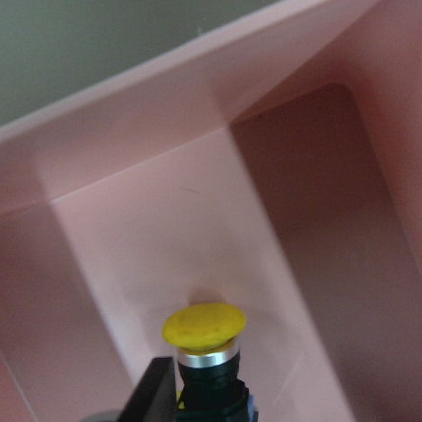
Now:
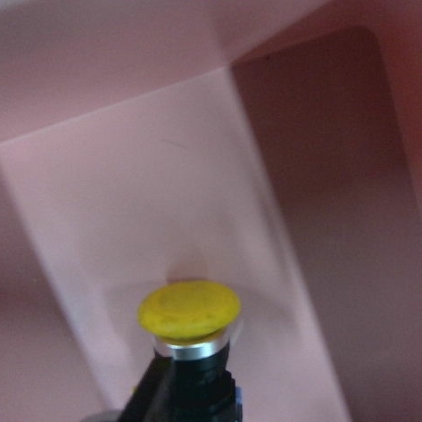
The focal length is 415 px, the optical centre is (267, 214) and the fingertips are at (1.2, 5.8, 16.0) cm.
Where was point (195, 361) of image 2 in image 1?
[208, 368]
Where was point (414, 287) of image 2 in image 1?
[407, 298]
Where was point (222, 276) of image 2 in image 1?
[235, 298]
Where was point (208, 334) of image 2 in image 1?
[218, 345]
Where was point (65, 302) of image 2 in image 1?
[109, 322]
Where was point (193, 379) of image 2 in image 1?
[207, 385]
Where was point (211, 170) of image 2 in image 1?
[220, 210]
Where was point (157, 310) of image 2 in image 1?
[176, 325]
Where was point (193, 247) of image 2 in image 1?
[209, 275]
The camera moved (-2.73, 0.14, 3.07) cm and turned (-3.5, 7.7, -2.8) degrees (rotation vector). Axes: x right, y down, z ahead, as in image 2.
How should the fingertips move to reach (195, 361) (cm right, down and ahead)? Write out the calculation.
Same point in image 1: (208, 368)
Lens distortion: small
Corrected for the turn = (208, 368) rotated by (3.5, -7.7, 2.8) degrees = (144, 339)
Disparity in x = 144 - 195 = -51 px
Pixels from centre = 144 - 267 = -123 px
Depth = (focal length * move right - pixels from centre * move ahead) / disparity = (415 * (-2.73) - (-123) * 3.07) / (-51) = (-1132.95 - (-377.61)) / (-51) = -755.34 / (-51) = 14.8 cm
Right of the camera = (x - centre x) * depth / focal length = (195 - 267) * 14.8 / 415 = -2.6 cm
Down from the camera = (y - centre y) * depth / focal length = (361 - 214) * 14.8 / 415 = 5.2 cm
Offset = (right, down, depth) - fingertips = (-2.6, 5.2, 14.8) - (1.2, 5.8, 16.0) = (-3.8, -0.6, -1.2) cm
Would the fingertips close on that exact spot? maybe
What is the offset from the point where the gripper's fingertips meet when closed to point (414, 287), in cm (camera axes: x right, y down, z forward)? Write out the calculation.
Same point in image 1: (407, 298)
Lens distortion: small
Corrected for the turn = (407, 298) rotated by (3.5, -7.7, 2.8) degrees = (343, 275)
Disparity in x = 343 - 414 = -71 px
Pixels from centre = 343 - 267 = 76 px
Depth = (focal length * move right - pixels from centre * move ahead) / disparity = (415 * (-2.73) - 76 * 3.07) / (-71) = (-1132.95 - 233.32) / (-71) = -1366.27 / (-71) = 19.2 cm
Right of the camera = (x - centre x) * depth / focal length = (414 - 267) * 19.2 / 415 = 6.8 cm
Down from the camera = (y - centre y) * depth / focal length = (287 - 214) * 19.2 / 415 = 3.4 cm
Offset = (right, down, depth) - fingertips = (6.8, 3.4, 19.2) - (1.2, 5.8, 16.0) = (5.6, -2.4, 3.2) cm
Would the fingertips close on that exact spot? no
